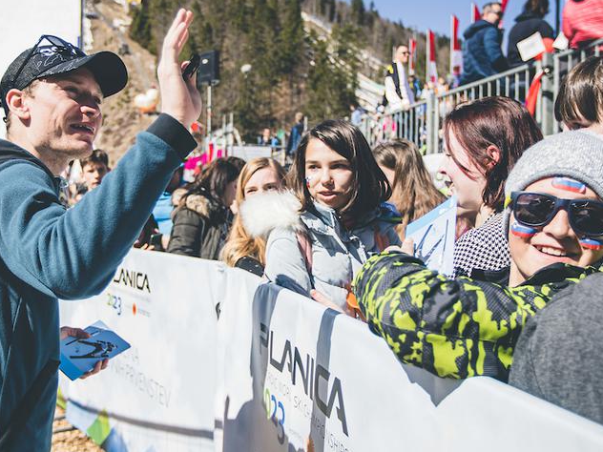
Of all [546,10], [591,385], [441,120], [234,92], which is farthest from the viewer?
[234,92]

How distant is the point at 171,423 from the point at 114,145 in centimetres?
3238

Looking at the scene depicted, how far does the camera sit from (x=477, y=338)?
1.12 meters

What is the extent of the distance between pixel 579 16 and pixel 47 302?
16.4ft

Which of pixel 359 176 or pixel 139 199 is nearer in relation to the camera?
pixel 139 199

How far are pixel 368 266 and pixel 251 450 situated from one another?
4.03 feet

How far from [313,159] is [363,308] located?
128 centimetres

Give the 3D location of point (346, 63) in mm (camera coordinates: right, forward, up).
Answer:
(3740, 47451, 13449)

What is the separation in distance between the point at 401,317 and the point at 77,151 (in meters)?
1.04

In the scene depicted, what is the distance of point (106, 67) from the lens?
5.38 feet

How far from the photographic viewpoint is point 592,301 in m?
0.85

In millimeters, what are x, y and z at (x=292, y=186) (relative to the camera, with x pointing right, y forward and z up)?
(-40, 2540, 175)

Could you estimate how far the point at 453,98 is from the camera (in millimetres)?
7476

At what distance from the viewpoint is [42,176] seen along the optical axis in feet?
4.60

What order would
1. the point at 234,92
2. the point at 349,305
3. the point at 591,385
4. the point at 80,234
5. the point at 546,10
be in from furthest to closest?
1. the point at 234,92
2. the point at 546,10
3. the point at 349,305
4. the point at 80,234
5. the point at 591,385

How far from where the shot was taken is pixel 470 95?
694 centimetres

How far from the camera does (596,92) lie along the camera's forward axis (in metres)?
1.82

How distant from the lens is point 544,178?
1.31 metres

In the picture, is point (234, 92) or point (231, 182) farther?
point (234, 92)

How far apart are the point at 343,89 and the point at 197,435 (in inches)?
1751

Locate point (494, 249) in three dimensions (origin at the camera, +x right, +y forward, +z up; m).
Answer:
(0.60, 1.81, -0.07)

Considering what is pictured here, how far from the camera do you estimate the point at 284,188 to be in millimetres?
2678

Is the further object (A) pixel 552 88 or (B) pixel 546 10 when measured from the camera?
(B) pixel 546 10
